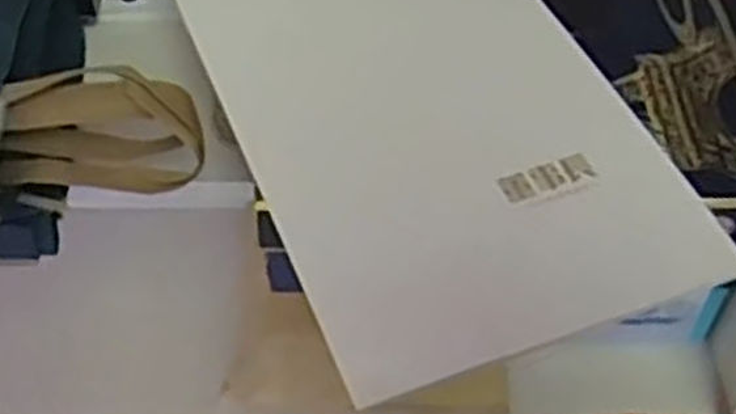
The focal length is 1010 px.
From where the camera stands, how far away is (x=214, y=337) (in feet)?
3.270

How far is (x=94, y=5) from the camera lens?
30.55 inches

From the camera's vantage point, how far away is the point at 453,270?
532 mm

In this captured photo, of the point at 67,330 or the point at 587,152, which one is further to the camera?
the point at 67,330

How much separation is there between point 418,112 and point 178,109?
0.149 meters

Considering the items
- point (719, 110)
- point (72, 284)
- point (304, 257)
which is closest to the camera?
point (304, 257)

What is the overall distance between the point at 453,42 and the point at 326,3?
87 millimetres

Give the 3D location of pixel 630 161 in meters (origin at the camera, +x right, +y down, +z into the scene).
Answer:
(0.148, -0.026, 0.580)

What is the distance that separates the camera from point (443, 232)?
0.548m

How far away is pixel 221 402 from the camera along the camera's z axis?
1.012 m

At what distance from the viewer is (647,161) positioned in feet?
1.907

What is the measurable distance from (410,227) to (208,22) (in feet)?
0.633

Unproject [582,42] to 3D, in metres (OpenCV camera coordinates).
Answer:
(0.134, -0.103, 0.643)

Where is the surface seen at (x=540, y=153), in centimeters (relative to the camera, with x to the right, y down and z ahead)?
(9.7, -3.0, 57.9)

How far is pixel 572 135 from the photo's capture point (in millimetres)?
586

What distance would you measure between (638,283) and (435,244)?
10.7 cm

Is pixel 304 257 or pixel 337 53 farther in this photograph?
pixel 337 53

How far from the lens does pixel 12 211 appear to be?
25.64 inches

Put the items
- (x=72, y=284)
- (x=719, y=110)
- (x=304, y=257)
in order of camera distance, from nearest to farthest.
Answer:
(x=304, y=257) < (x=719, y=110) < (x=72, y=284)

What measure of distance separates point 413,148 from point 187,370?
0.513m

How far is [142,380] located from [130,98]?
479 millimetres

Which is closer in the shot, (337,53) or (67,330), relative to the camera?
(337,53)

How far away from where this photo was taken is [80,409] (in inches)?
39.24
